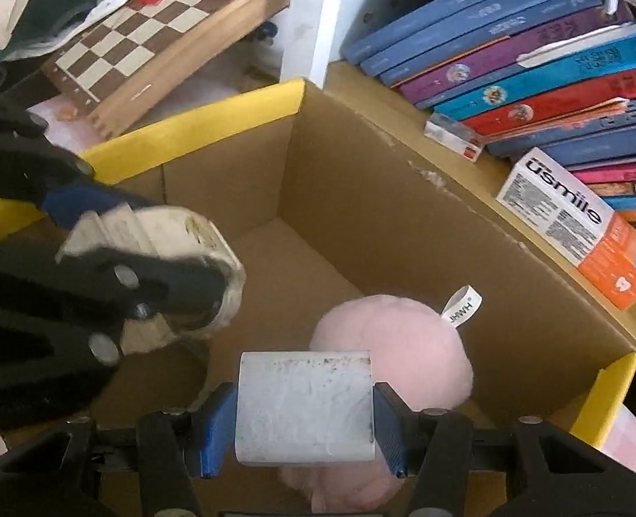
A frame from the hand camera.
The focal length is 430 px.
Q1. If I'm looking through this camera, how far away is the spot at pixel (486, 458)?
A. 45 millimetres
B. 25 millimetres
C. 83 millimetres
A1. C

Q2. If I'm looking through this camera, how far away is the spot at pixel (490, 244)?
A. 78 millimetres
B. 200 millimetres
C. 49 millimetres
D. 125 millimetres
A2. B

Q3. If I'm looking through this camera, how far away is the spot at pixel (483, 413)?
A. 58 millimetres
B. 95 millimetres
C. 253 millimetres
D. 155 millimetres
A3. C

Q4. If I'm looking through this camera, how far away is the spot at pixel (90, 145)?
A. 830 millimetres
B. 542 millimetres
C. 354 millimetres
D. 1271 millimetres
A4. C

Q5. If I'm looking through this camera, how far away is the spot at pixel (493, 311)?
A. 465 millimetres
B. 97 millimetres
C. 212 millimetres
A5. C

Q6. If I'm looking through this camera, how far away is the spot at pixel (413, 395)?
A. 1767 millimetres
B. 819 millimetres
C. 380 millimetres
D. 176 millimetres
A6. D

